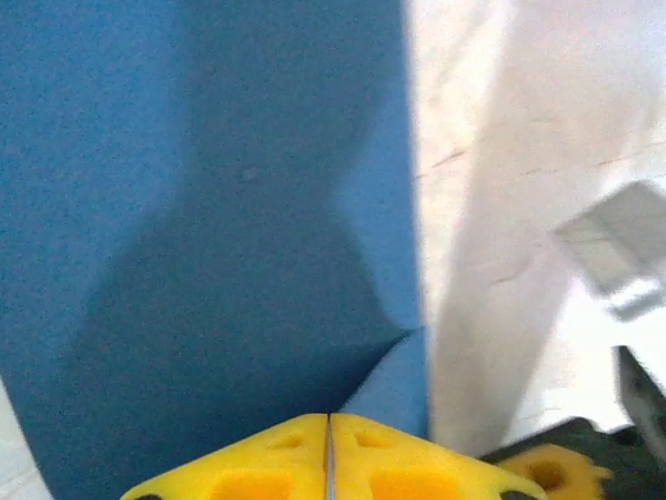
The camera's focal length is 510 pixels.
the paper at pixel (179, 197) vs point (528, 39) closest:
The paper at pixel (179, 197)
point (495, 70) camera distance:
6.0 in
point (577, 126) depth:
7.5 in
